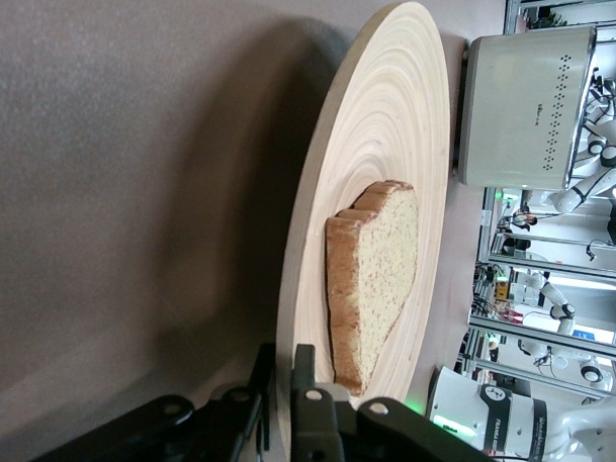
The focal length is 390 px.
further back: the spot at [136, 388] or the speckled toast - The speckled toast.
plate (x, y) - [388, 119]
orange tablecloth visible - No.
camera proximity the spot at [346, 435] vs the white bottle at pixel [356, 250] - White bottle not found.
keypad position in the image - Not in this picture.
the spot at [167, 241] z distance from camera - 5.7 inches.
